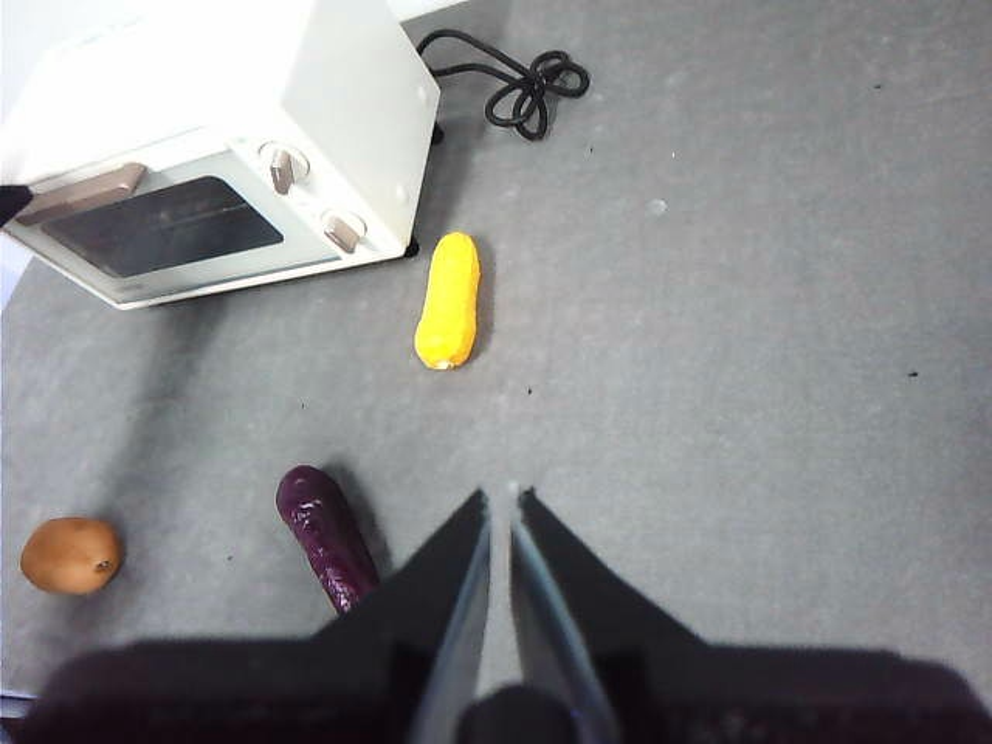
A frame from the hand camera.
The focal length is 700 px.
<question>Jaw opening for the bumpy yellow-orange corn cob? Roughly is fine. Reply in plain English.</question>
<answer>The true width of the bumpy yellow-orange corn cob is 4 cm.</answer>
<question>How far from the camera would you say the smooth tan-orange potato is? Roughly is fine. Reply in plain English.</question>
<answer>The smooth tan-orange potato sits 56 cm from the camera.</answer>
